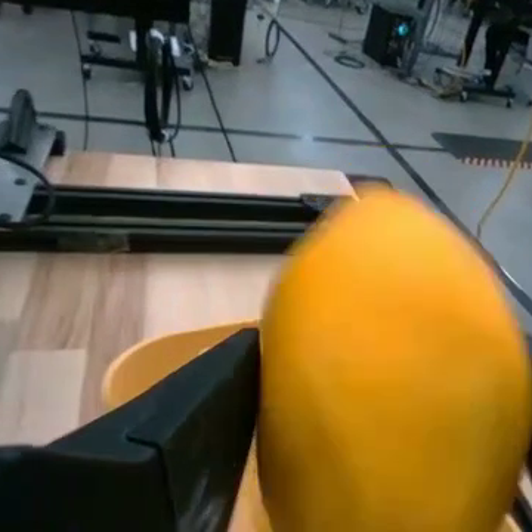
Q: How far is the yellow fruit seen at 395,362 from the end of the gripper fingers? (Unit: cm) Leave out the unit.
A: 3.1
